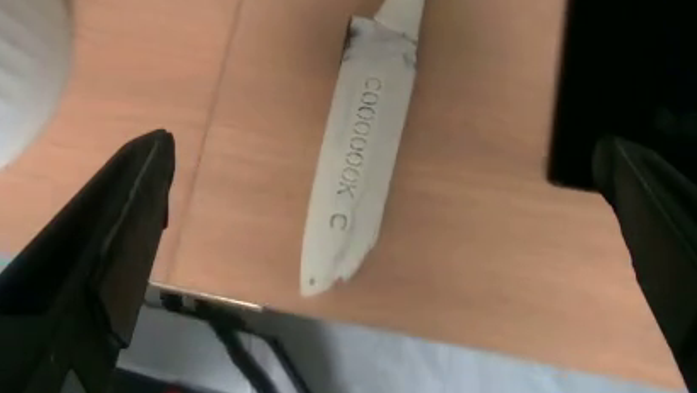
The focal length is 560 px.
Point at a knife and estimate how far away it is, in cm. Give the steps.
Position in the image: (371, 101)
Opposite edges: (340, 69), (411, 85)
Apparent span = √((411 - 340)² + (85 - 69)²) = 73 px
True span ≈ 4.1 cm
Distance from the camera = focal length × true span / apparent span = 560 × 4.1 / 73 = 31.5 cm
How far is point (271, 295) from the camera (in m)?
0.293
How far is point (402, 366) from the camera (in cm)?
102.2
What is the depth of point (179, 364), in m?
1.062
